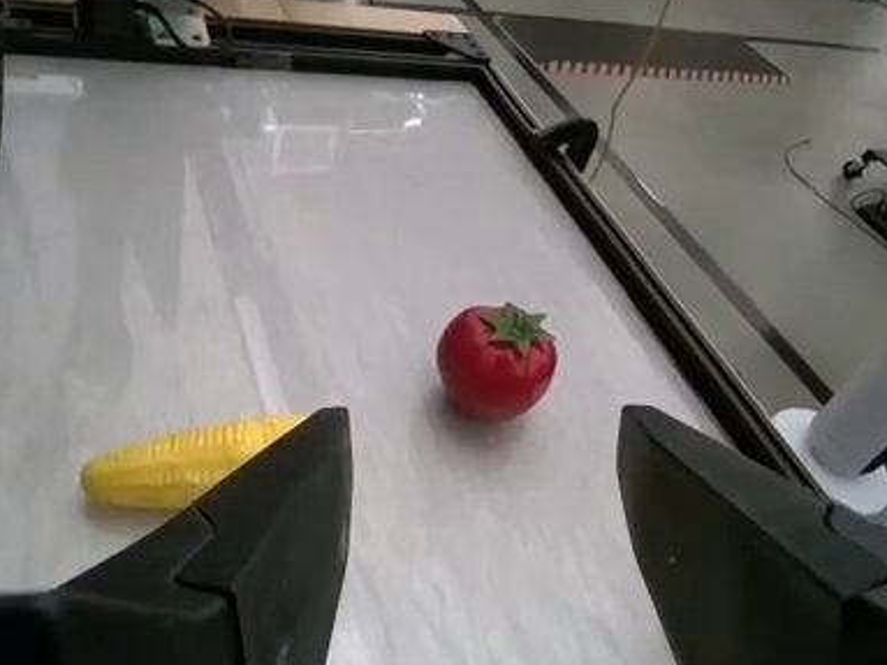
Suppose a hand presses on the camera-view left side of the corn cob and shoves it sideways; will the corn cob go toward the gripper or away from the gripper?
=> toward the gripper
The corn cob never gets reached by a sideways scan starting at the image centre if the scan goes which way, right or left?
=> right
